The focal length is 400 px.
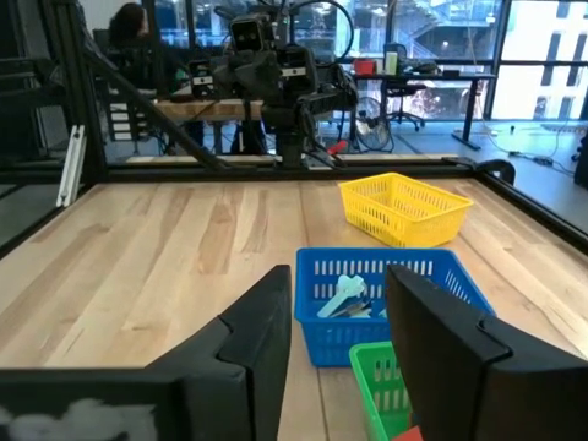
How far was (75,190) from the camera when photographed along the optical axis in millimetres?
671

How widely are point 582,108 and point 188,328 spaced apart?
4916mm

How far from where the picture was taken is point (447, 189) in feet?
2.345

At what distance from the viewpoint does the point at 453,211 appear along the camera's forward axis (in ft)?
1.624

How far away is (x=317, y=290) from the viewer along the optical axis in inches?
15.64

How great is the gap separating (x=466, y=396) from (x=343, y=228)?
50.7 centimetres

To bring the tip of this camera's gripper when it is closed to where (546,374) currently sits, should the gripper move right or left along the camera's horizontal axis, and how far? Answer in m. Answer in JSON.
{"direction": "right", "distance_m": 0.019}

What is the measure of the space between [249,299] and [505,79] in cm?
462.7

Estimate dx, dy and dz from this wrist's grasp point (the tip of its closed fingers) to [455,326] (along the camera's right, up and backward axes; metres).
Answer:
(0.015, -0.002, 0.036)

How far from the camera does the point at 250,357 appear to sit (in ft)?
0.205

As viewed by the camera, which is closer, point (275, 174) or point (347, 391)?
point (347, 391)

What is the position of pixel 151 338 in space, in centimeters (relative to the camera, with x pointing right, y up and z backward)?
(-12.8, -10.6, -36.3)

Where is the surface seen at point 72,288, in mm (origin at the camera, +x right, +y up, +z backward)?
(-236, -73, -435)

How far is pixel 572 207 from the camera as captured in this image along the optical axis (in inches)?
110.40

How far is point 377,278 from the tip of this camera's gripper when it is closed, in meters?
0.296

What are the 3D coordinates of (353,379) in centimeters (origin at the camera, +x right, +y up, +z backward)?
(4.7, -12.6, -31.6)

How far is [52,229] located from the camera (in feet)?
1.869

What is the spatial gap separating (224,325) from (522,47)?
15.427 feet

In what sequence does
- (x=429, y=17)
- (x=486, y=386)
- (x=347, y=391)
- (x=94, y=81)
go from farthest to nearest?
(x=429, y=17)
(x=94, y=81)
(x=347, y=391)
(x=486, y=386)

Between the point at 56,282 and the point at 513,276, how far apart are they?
0.516 metres

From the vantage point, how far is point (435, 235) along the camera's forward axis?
1.670 feet

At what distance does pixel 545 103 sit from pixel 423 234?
4.448m

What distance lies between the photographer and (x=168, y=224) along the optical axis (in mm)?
583

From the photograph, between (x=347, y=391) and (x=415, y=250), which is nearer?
(x=347, y=391)

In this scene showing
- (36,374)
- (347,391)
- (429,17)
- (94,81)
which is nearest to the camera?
(36,374)

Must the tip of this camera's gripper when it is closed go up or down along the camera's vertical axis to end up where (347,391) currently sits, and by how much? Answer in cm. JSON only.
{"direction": "down", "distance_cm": 11.4}
